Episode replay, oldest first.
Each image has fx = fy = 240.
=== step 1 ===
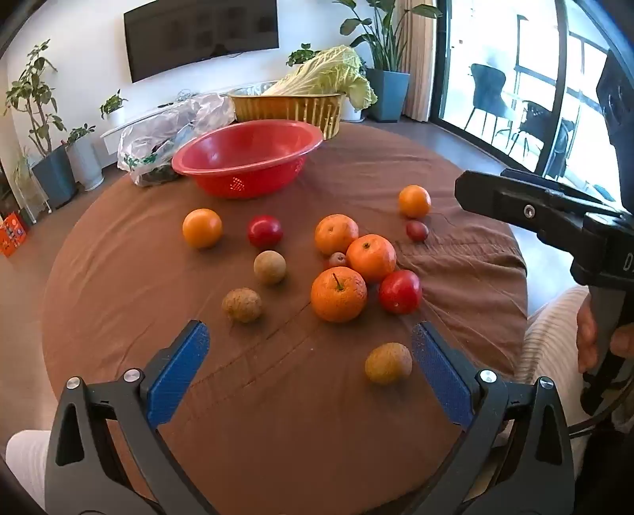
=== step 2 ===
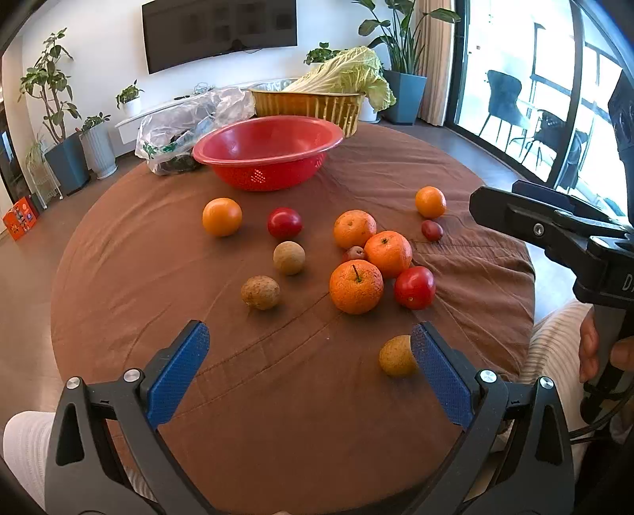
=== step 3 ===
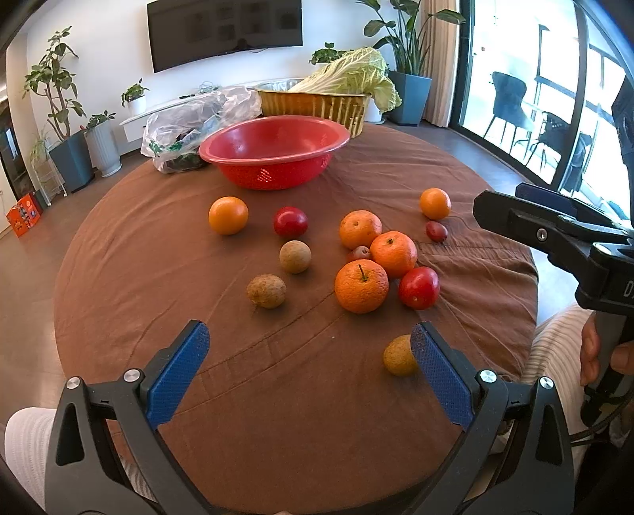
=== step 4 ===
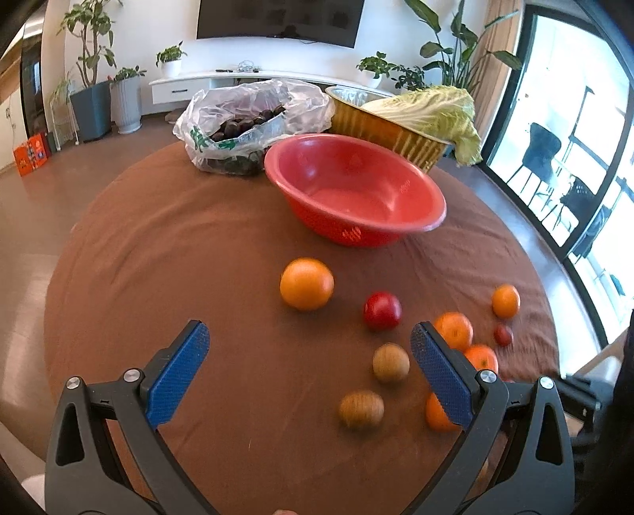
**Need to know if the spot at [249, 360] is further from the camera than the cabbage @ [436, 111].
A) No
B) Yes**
A)

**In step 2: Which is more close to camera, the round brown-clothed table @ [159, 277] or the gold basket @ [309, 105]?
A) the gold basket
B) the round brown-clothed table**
B)

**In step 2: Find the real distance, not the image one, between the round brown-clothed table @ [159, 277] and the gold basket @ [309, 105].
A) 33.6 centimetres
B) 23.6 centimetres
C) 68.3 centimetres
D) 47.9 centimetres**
A)

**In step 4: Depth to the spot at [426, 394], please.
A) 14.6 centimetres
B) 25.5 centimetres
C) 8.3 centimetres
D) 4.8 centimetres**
A)

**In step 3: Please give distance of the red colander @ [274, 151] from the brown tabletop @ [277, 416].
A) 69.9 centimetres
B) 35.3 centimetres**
B)

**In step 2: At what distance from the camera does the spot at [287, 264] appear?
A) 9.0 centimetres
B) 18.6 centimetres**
B)

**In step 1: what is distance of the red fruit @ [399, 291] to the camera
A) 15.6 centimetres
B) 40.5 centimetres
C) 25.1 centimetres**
A)

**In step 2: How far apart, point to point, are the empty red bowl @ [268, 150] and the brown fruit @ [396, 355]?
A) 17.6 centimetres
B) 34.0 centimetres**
B)

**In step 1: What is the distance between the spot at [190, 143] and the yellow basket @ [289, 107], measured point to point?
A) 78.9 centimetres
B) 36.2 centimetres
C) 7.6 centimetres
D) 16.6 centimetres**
D)

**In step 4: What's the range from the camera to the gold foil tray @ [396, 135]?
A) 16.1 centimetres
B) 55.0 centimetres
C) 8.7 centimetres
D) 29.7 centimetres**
D)

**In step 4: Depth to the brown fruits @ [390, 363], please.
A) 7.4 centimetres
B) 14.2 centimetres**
B)

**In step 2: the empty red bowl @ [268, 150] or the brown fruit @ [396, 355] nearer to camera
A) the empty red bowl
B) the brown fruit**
B)

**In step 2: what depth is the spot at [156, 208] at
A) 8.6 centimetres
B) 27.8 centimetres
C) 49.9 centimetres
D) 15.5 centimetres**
B)

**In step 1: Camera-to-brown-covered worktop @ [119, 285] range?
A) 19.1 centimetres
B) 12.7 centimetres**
A)

